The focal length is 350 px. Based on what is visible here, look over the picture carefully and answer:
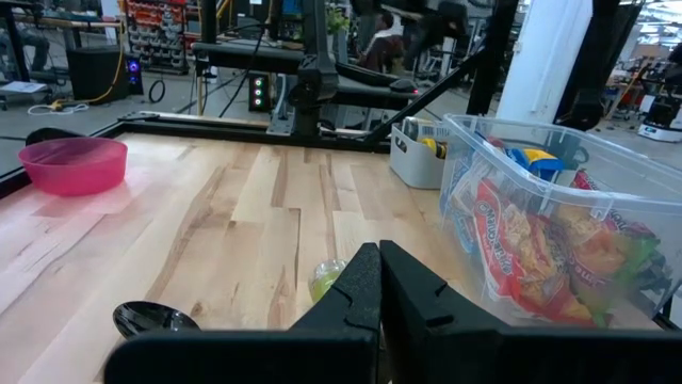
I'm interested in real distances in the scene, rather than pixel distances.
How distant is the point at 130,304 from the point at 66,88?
5033mm

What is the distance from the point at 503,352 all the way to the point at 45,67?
541.0 centimetres

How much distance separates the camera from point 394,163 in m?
0.655

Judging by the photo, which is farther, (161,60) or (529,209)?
(161,60)

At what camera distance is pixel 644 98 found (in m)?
3.583

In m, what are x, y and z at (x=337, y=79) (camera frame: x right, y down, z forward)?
(-0.014, -0.230, 0.683)

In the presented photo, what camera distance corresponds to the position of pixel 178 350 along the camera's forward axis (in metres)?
0.036

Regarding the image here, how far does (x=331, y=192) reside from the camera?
542 millimetres

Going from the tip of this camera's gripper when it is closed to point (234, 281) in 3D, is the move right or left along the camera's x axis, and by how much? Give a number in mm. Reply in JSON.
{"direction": "left", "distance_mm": 113}

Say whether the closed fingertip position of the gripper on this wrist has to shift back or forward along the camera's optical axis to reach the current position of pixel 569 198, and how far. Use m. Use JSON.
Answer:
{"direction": "forward", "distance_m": 0.124}

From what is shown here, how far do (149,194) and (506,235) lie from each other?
442mm

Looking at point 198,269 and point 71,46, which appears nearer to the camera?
point 198,269

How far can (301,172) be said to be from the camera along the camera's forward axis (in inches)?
23.73

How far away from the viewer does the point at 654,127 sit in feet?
11.430

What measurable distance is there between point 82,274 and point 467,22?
1.869 feet

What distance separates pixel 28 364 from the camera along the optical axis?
0.757 ft

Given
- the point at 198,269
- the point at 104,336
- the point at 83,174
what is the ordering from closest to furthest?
the point at 104,336
the point at 198,269
the point at 83,174

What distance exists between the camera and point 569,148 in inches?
17.57

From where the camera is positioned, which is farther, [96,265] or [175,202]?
[175,202]

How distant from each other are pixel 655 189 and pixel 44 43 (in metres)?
5.280

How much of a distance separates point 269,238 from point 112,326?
6.88 inches

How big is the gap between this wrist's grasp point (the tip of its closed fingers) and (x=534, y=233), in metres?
0.234

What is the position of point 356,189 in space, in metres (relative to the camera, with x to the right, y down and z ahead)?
(0.020, -0.010, 0.562)

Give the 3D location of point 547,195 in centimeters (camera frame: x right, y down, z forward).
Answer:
(14.2, 0.0, 24.0)

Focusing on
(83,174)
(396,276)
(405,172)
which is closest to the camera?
(396,276)

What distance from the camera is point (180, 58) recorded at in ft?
13.843

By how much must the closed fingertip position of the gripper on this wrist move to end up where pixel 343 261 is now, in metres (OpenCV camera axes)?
(-0.011, 0.050, 0.252)
